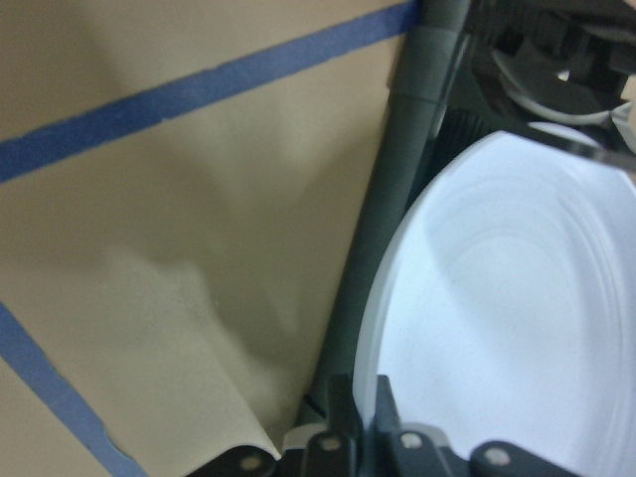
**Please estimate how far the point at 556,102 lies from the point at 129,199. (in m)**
Approximately 0.159 metres

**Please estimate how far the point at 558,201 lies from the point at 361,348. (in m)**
Approximately 0.120 metres

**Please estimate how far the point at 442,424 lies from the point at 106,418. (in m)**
Approximately 0.133 metres

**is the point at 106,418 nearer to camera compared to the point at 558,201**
Yes

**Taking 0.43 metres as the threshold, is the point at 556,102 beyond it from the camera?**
No

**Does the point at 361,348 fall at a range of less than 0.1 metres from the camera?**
No

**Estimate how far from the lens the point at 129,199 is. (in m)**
Approximately 0.138 metres

